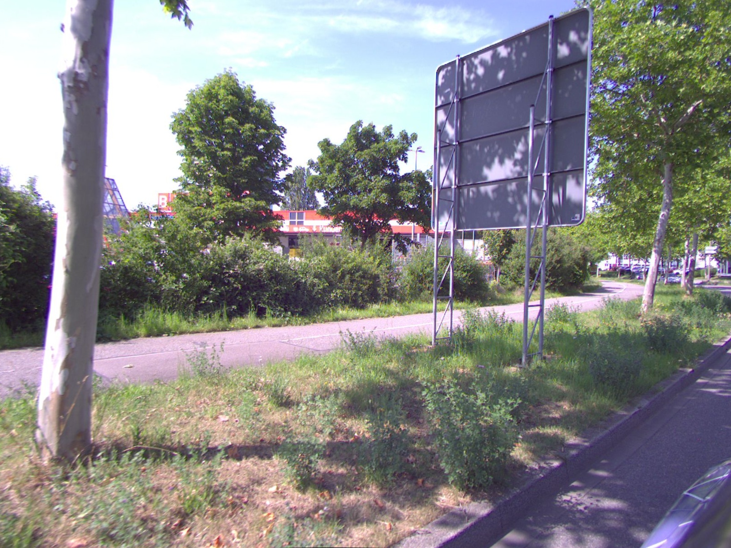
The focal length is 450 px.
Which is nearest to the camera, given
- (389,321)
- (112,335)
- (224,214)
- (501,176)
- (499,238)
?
(501,176)

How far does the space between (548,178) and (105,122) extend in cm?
634

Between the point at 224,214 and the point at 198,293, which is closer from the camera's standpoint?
the point at 198,293

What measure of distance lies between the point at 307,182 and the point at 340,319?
12811 millimetres

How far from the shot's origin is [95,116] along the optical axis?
2.77 meters

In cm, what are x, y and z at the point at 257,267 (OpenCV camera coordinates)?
(-273, -15, 1132)

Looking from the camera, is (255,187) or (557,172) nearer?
(557,172)

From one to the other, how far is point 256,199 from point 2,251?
1254 centimetres

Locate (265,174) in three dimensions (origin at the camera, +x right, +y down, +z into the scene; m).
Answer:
(-4.67, -4.48, 20.88)

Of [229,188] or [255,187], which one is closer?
[229,188]

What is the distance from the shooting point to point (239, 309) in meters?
11.7

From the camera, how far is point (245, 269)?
11717 mm

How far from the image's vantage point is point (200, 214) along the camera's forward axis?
63.2 ft

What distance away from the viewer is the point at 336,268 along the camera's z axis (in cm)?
1495

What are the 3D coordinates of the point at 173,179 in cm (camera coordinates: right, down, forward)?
(-812, -384, 1863)

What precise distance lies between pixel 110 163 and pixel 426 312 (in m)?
13.3

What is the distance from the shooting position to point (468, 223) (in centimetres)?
850

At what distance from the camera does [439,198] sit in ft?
27.1

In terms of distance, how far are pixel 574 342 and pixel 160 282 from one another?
875 cm

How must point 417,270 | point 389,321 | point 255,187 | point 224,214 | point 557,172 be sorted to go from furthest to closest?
point 255,187 > point 417,270 > point 224,214 > point 389,321 > point 557,172

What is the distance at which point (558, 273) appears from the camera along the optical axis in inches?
1130

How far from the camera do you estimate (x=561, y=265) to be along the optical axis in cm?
2872

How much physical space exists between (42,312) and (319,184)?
16044 millimetres
